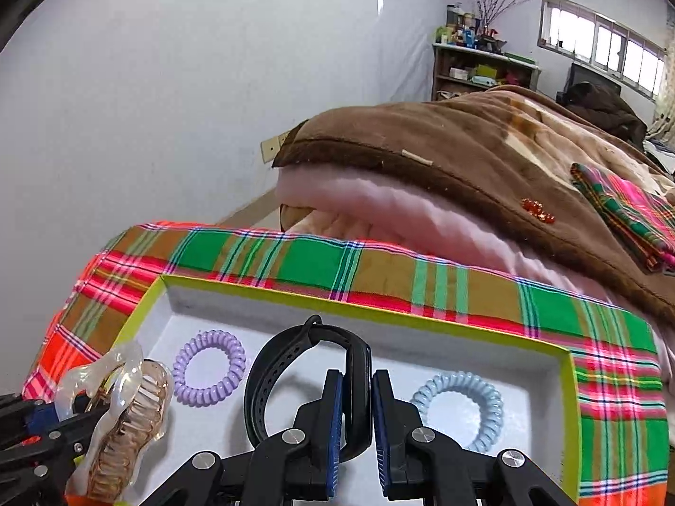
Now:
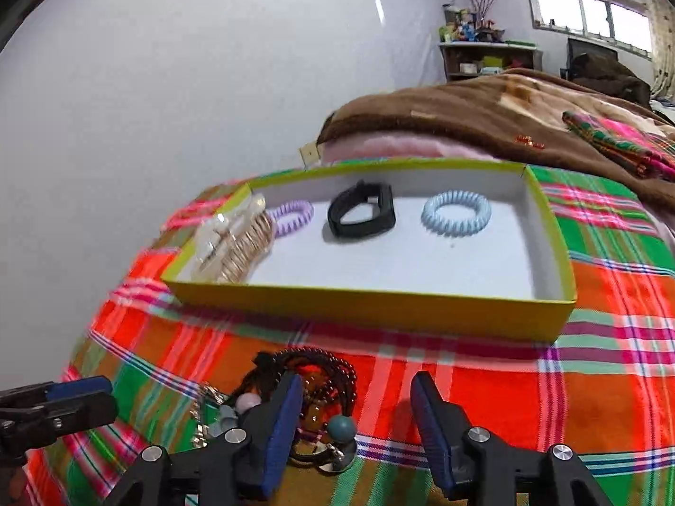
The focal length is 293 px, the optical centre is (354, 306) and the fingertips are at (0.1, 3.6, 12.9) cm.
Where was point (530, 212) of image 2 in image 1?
[550, 408]
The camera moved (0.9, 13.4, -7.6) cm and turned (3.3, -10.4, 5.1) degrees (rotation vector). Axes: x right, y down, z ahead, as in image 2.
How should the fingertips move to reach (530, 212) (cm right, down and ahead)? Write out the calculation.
Match in image 1: (550, 408)
Lens distortion: too large to triangulate
Depth ≈ 18.6 cm
Right of the camera ≈ 13.4 cm
Down from the camera ≈ -7.2 cm
Offset = (right, down, depth) − fingertips = (13.4, -7.2, 18.6) − (0.1, 3.6, 12.9) = (13.3, -10.8, 5.7) cm
Would closing now pinch that exact spot? no
